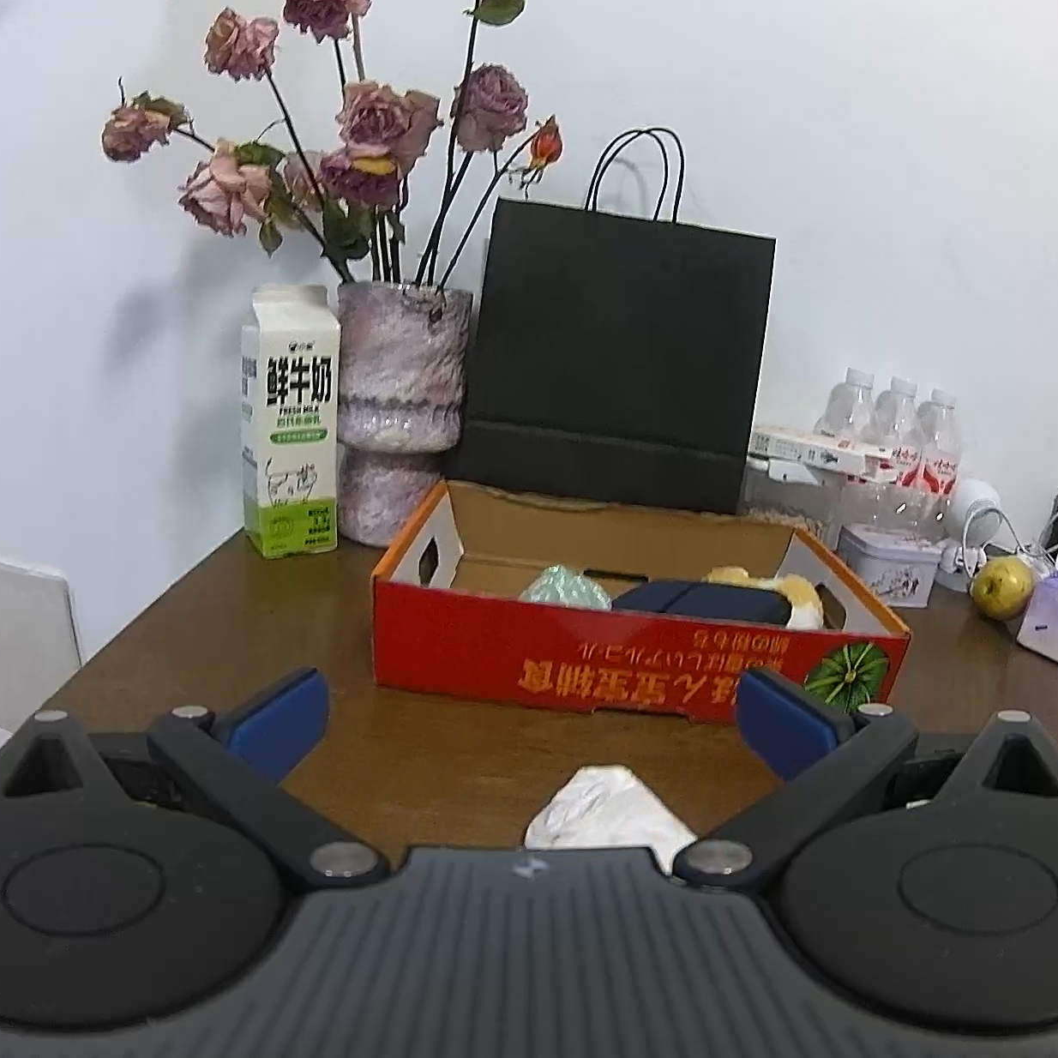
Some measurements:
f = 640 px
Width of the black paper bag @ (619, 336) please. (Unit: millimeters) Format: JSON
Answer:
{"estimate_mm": 250}
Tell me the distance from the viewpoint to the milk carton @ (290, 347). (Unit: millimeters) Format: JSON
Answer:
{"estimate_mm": 480}
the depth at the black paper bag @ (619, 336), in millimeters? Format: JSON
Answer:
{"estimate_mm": 531}
